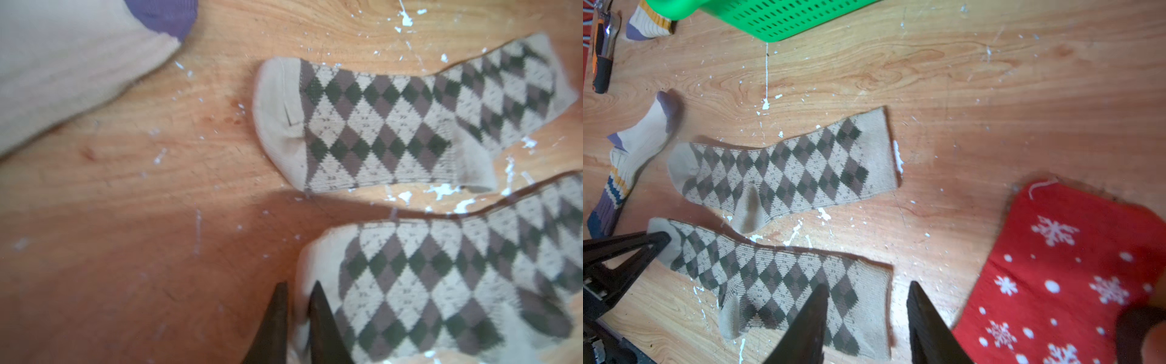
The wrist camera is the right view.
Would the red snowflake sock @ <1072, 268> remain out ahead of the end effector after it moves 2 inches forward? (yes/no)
no

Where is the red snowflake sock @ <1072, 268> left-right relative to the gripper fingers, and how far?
Best guess: 0.127 meters right.

